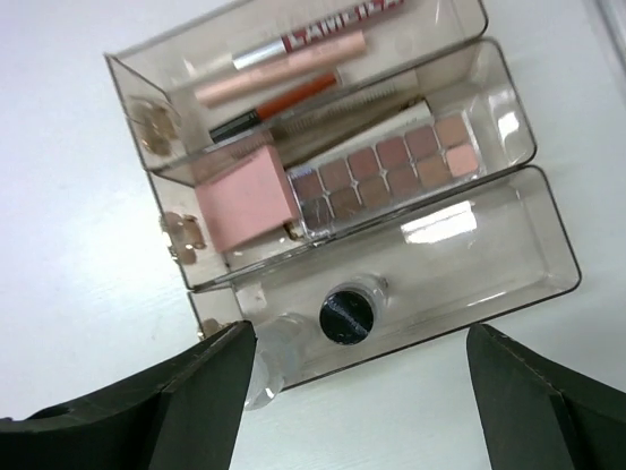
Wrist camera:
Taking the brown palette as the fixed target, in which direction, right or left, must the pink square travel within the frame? right
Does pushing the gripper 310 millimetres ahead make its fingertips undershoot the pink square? no
